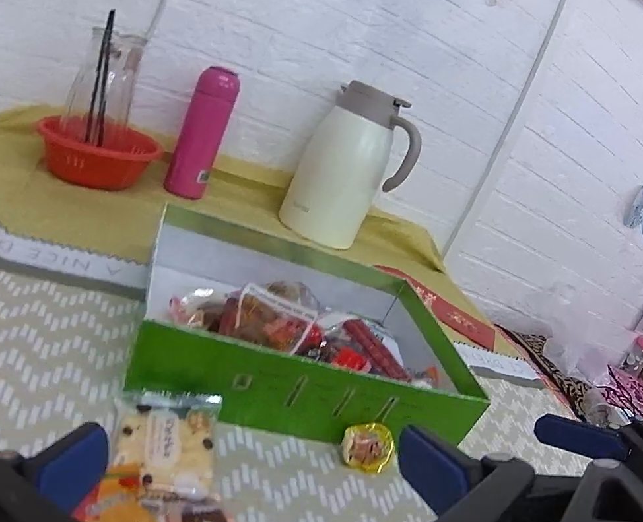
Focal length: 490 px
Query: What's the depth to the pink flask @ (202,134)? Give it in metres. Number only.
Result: 0.673
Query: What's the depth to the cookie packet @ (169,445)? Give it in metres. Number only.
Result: 0.259
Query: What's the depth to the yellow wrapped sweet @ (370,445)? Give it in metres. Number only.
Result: 0.336
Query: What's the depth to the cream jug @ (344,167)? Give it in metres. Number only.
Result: 0.731
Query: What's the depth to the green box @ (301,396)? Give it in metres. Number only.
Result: 0.322
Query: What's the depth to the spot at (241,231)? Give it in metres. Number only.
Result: 0.481
